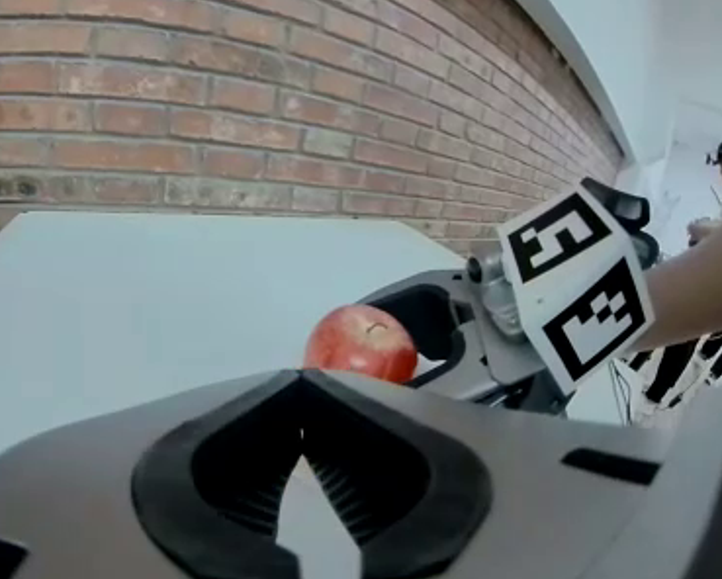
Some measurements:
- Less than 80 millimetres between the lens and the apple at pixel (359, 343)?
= no
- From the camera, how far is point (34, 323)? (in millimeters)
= 166
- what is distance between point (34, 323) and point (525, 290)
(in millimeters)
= 365
